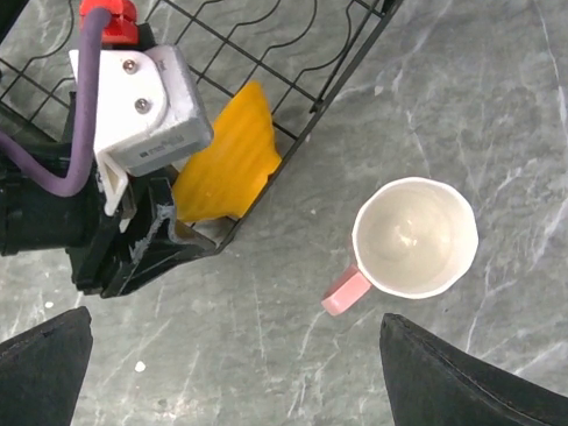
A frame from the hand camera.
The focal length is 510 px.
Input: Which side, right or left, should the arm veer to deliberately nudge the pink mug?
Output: Right
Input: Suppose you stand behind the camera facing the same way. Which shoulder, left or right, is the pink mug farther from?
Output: Left
